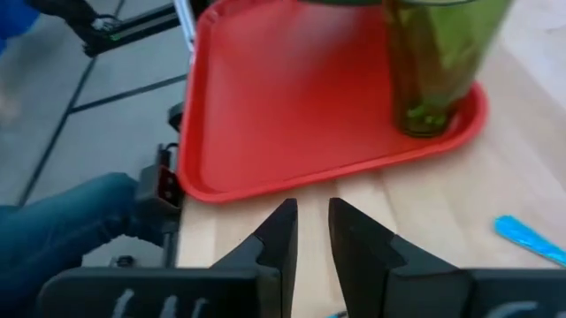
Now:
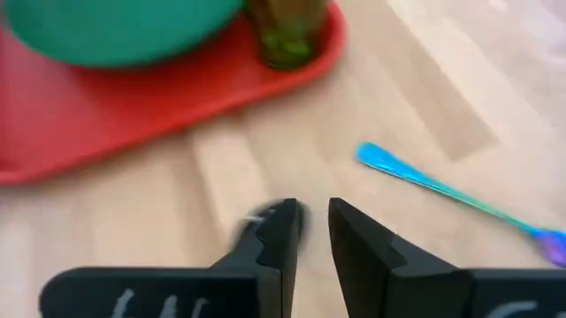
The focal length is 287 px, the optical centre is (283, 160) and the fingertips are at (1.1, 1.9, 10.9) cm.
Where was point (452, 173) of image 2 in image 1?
out of view
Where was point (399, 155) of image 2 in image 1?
[546, 235]
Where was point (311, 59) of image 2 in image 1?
[450, 132]
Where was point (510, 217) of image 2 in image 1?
out of view
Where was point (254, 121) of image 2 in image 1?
[393, 180]
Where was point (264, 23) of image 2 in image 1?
[408, 98]
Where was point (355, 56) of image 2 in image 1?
[497, 134]
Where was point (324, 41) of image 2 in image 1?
[464, 118]
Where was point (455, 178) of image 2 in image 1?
out of view
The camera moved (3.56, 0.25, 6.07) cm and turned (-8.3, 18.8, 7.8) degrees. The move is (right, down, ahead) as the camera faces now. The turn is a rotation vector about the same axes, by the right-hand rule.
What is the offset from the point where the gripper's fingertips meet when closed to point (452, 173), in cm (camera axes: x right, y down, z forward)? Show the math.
Match in image 1: out of view, so can't triangulate
Depth by eye ≈ 22.2 cm
Right of the camera = (x - centre x) · depth / focal length = (452 - 283) · 22.2 / 287 = 13.1 cm
Down from the camera = (y - centre y) · depth / focal length = (173 - 160) · 22.2 / 287 = 1.0 cm
Offset = (right, down, depth) - fingertips = (13.1, 1.0, 22.2) - (1.1, 1.9, 10.9) = (12.0, -0.9, 11.3) cm
Would closing now pinch that exact spot? no
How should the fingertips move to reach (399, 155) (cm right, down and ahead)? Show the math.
Match in image 1: (546, 235)
Lens distortion: small
Corrected for the turn = (546, 235) rotated by (8.3, -18.8, -7.8) degrees = (410, 159)
Parallax in x = 410 - 399 = 11 px
Pixels from centre = 410 - 283 = 127 px
Depth = (focal length · move right - pixels from centre · move ahead) / parallax = (287 · 3.56 - 127 · 6.07) / 11 = (1021.72 - 770.89) / 11 = 250.83 / 11 = 22.8 cm
Right of the camera = (x - centre x) · depth / focal length = (399 - 283) · 22.8 / 287 = 9.2 cm
Down from the camera = (y - centre y) · depth / focal length = (155 - 160) · 22.8 / 287 = -0.4 cm
Offset = (right, down, depth) - fingertips = (9.2, -0.4, 22.8) - (1.1, 1.9, 10.9) = (8.1, -2.3, 11.9) cm
Would closing now pinch that exact spot? no
